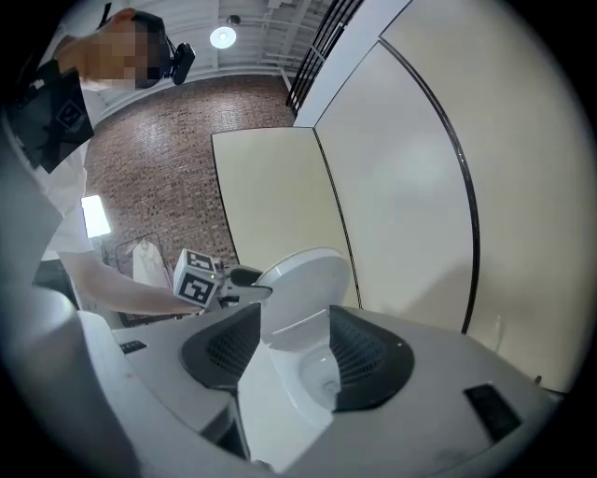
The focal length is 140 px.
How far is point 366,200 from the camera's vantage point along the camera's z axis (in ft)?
2.76

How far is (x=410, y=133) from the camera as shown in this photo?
0.44 m

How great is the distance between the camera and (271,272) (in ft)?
0.89

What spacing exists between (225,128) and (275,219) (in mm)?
2647

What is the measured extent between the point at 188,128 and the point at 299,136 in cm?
264.0

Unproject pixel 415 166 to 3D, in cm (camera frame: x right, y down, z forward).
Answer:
(54.2, -31.8, 48.4)

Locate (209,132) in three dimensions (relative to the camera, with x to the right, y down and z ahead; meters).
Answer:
(-1.644, -2.016, 2.092)

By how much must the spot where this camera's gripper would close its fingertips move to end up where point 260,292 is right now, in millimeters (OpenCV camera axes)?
(-64, 61, 170)

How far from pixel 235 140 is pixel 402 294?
1.56 meters

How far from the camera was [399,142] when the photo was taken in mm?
505

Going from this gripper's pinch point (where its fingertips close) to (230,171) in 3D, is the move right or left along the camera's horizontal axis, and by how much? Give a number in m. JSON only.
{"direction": "left", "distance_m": 0.438}

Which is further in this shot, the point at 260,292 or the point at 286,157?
the point at 286,157

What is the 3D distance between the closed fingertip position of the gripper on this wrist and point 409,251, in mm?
816

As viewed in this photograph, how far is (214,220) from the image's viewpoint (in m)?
2.13

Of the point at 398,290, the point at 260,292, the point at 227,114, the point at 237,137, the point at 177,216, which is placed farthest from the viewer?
the point at 227,114

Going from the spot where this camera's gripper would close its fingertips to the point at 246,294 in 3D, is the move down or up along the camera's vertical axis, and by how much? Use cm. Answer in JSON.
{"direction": "down", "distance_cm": 6.1}

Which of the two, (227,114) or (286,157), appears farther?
(227,114)

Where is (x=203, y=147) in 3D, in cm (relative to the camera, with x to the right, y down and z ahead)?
(-167.4, -165.4, 206.6)

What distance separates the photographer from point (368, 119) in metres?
0.60

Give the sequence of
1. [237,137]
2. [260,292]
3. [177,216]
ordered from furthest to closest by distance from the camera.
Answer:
[177,216] > [237,137] > [260,292]

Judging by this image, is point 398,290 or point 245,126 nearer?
point 398,290

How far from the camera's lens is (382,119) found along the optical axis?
20.64 inches

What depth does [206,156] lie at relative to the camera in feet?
6.85

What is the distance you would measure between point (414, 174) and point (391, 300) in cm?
80.1

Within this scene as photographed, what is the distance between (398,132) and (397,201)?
345 millimetres

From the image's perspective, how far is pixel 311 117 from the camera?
6.441ft

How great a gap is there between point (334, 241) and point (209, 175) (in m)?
2.33
